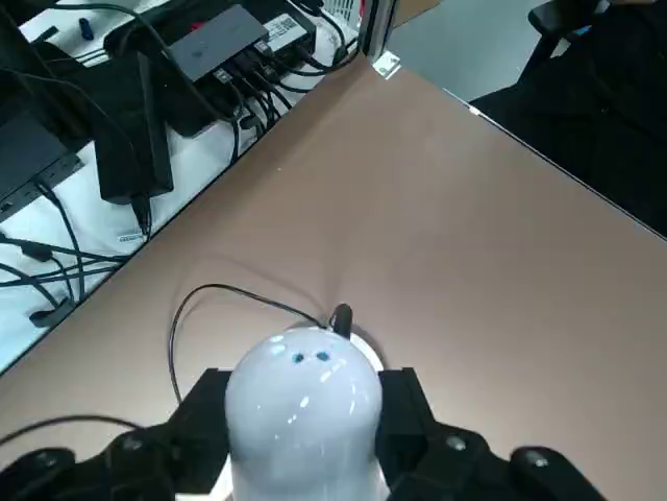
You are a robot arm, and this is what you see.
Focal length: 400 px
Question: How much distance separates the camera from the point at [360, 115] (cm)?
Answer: 61 centimeters

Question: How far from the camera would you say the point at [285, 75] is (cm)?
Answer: 61 centimeters

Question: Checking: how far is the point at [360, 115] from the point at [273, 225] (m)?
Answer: 0.22 meters

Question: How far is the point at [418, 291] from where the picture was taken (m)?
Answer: 0.52 meters

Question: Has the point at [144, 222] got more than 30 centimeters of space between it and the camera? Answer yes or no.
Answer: yes

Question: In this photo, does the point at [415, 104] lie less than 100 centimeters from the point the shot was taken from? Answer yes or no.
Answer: yes

